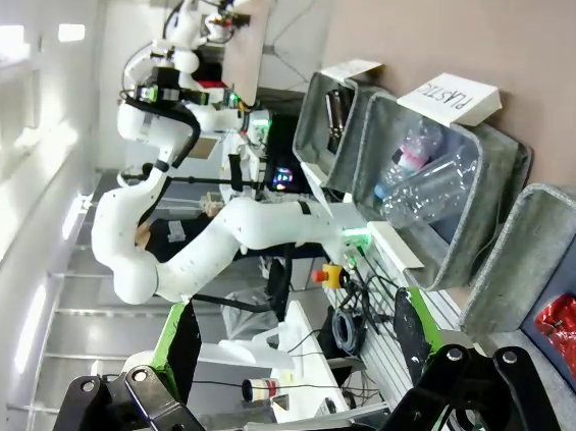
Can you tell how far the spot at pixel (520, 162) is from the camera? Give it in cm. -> Looks like 39.3 centimeters.
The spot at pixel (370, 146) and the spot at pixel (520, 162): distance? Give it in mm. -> 276 millimeters or so.
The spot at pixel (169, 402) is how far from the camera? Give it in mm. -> Around 83 millimeters.
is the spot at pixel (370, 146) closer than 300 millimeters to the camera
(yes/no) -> No
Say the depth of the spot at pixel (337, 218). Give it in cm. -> About 92.3 centimeters.
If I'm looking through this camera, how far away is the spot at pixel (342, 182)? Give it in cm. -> I'd say 68.1 centimeters.
